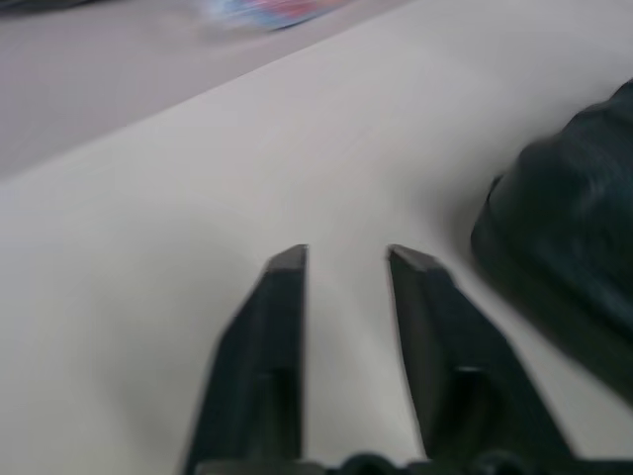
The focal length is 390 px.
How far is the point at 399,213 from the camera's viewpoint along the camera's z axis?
0.177 m

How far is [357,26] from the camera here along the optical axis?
277 millimetres

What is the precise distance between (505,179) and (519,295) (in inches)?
1.90

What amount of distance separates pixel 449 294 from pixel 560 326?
102 millimetres

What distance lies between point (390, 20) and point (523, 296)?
0.747 ft

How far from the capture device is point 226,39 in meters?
0.259

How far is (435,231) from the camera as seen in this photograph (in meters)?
0.174

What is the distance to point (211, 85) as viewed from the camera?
22.5 centimetres

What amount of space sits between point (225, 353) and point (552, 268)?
125mm

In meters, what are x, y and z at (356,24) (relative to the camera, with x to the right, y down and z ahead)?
(0.029, -0.154, 0.279)

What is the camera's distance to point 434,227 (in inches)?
6.91

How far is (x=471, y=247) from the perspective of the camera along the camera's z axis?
0.564 ft

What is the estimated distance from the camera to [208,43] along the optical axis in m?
0.255

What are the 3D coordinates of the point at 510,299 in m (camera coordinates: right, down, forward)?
(0.080, 0.025, 0.161)

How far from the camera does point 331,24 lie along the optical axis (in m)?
0.276

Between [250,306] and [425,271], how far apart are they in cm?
3.6

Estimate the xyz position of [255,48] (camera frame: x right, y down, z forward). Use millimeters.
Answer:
(-39, -124, 253)
